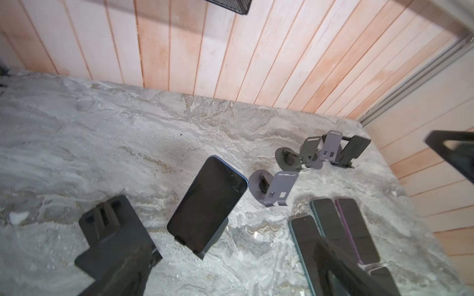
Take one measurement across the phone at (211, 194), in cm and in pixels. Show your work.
Real size ~ 13.9 cm
Endpoints: (178, 241), (231, 167)
Size in the image = sqrt((231 - 178)**2 + (241 - 167)**2) = 91 px
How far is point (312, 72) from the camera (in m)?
0.507
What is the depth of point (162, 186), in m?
0.325
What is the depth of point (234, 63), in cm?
44.5
